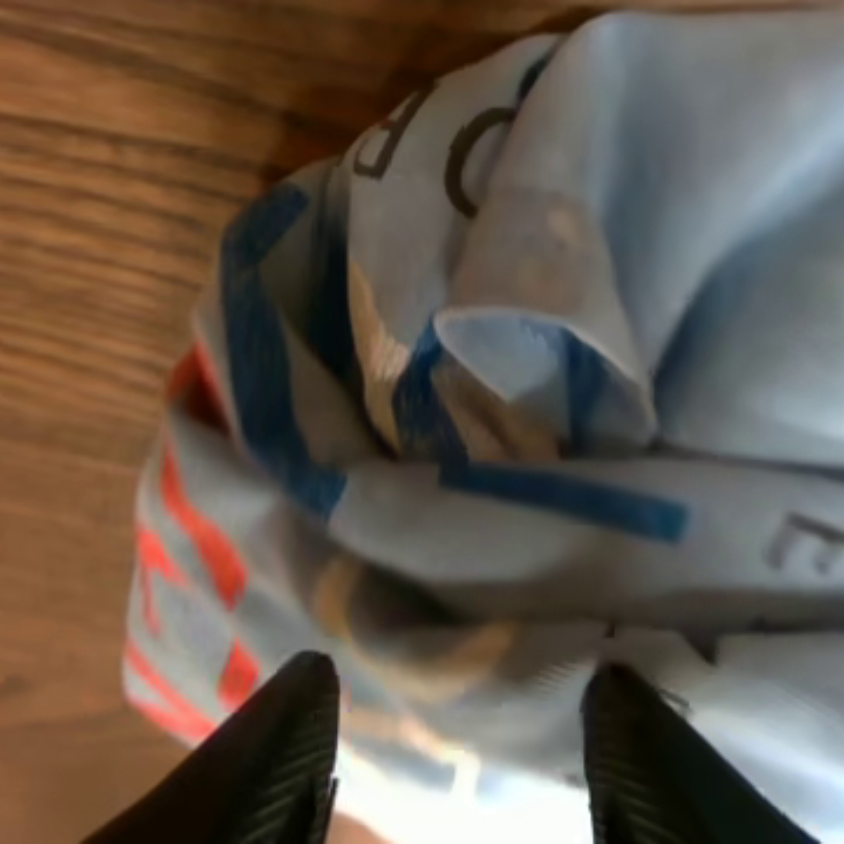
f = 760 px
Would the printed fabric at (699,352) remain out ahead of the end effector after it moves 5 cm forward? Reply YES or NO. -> NO
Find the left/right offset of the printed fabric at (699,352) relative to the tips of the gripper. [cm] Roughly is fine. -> right 3
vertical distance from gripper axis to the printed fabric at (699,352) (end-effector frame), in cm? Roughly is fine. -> up 4
